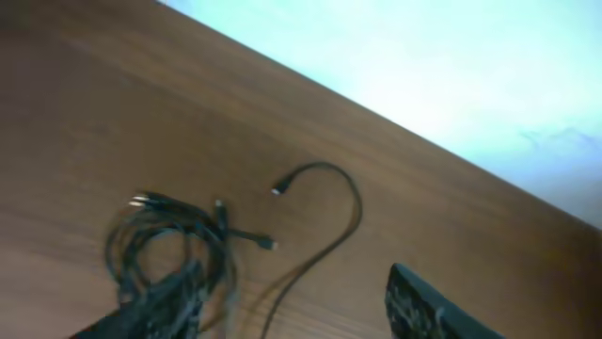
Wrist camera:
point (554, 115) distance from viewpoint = 51.2 cm
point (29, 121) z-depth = 39.7 cm
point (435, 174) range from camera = 63.4 cm
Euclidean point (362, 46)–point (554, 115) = 34.7 cm
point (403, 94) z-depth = 56.4 cm
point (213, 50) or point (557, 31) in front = point (557, 31)
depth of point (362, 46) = 49.8 cm
